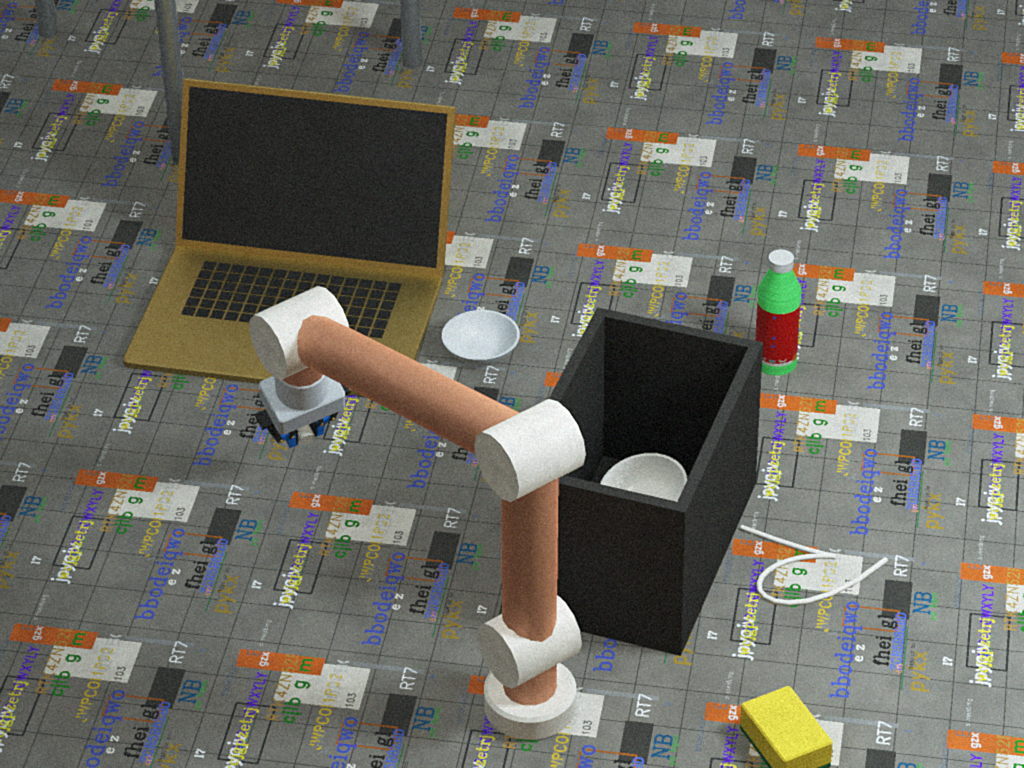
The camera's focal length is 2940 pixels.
Estimate how far from the lens the bottle seen at (779,315) is. Reply in plain English. The bottle seen at (779,315) sits about 11.8 ft away.
Say which is nearer to the lens: the laptop seen at (298,222) or the spot at (969,694). Reply in plain English. That's the spot at (969,694).
Distance from camera to the bowl seen at (480,336): does it exceed 20 ft? Answer yes or no. no
Is the spot at (439,388) at a shallower depth than the spot at (300,282)? Answer yes or no. yes
What's the depth of the spot at (809,423) in this frame? Reply in plain English. I'd estimate 11.8 ft.
The laptop seen at (298,222) is how far from the spot at (300,282)? Reply in plain English. My estimate is 0.3 ft.
what is distance of the spot at (695,382) to the camera
Reply in plain English. 11.2 ft, roughly.
